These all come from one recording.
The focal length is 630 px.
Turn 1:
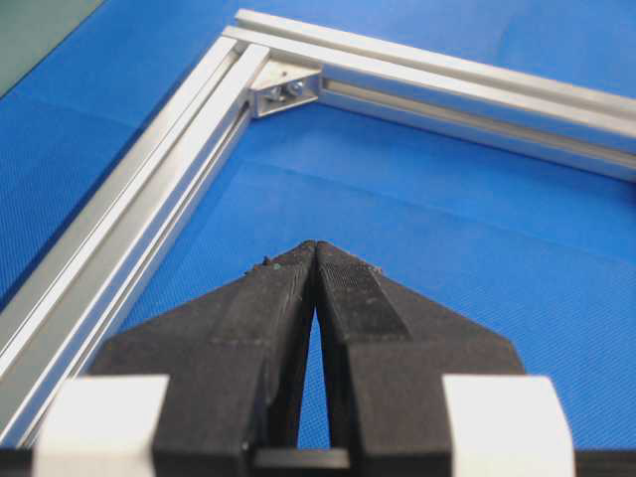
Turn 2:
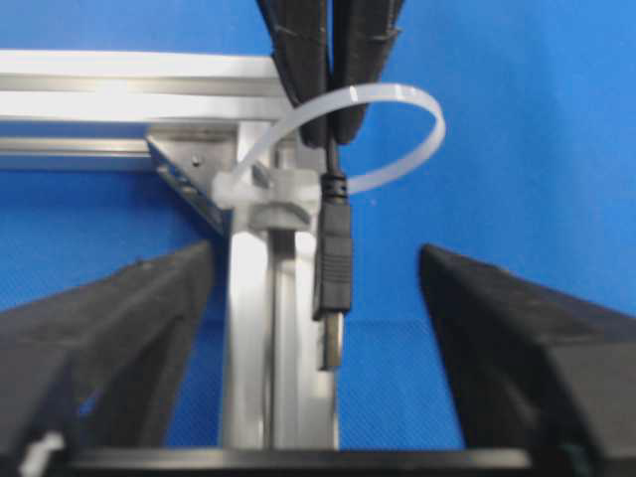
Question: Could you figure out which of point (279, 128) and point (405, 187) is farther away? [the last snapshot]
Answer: I think point (405, 187).

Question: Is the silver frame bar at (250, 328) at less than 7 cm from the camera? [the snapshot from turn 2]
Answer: no

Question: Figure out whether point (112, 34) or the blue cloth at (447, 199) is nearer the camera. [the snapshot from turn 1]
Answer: The blue cloth at (447, 199) is closer.

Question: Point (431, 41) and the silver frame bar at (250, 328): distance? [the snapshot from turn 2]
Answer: I'd say 16.1 cm.

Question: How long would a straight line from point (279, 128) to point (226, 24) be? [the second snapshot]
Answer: Just about 13.0 cm.

